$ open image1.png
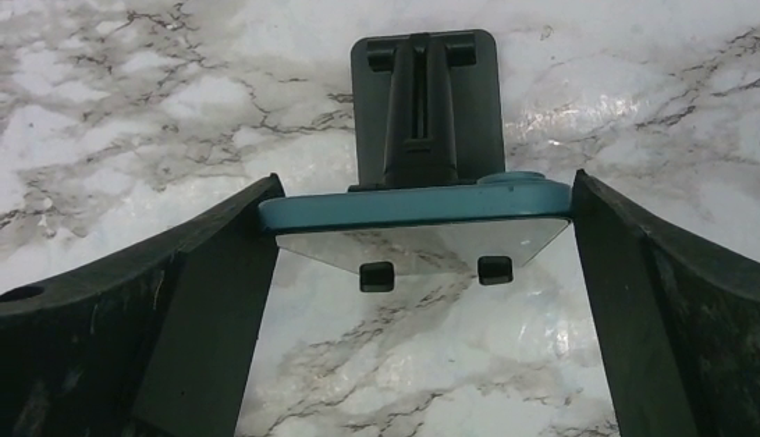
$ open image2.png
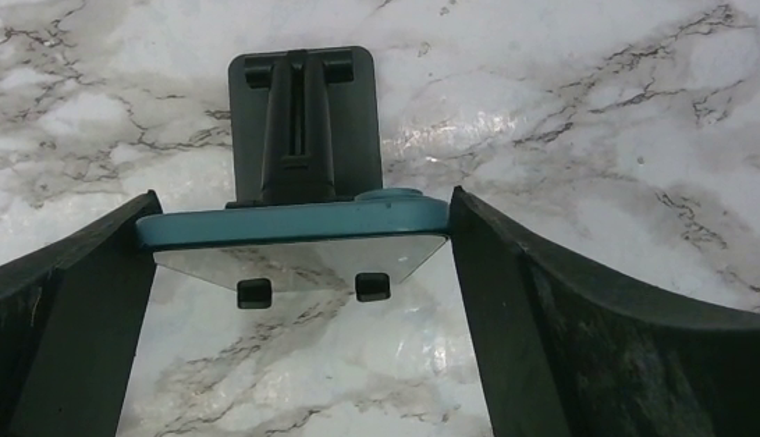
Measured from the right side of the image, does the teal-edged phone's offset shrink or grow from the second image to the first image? shrink
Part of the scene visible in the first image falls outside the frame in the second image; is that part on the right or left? left
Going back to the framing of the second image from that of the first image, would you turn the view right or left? right
